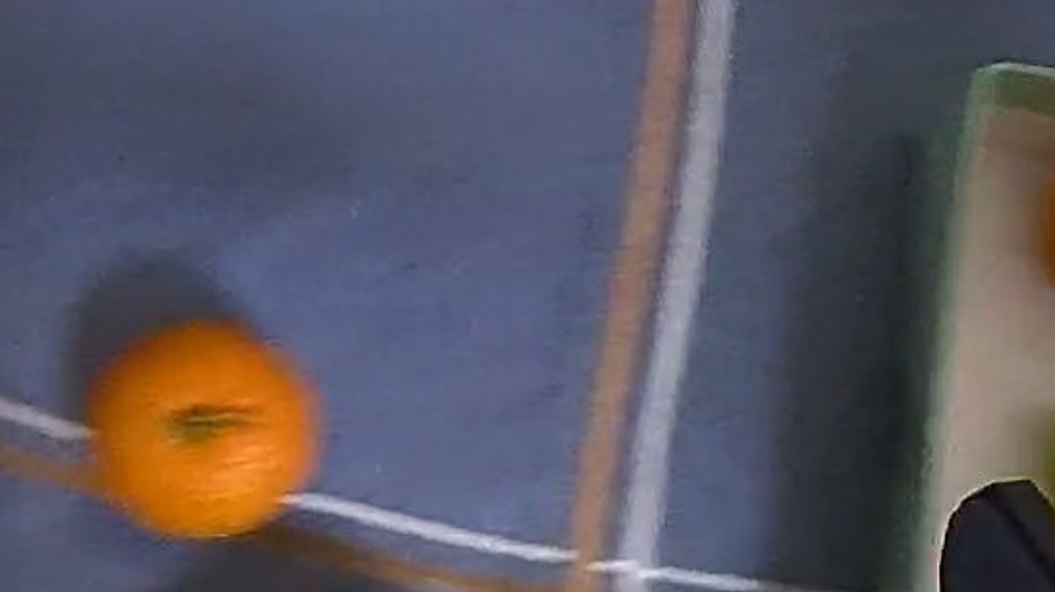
Prompt: In the robot's view, is the orange tangerine wider than 87 mm?
Response: no

Prompt: The camera is staying still. Which way should the orange tangerine move so it's centred from side to side in the photo?
Response: right

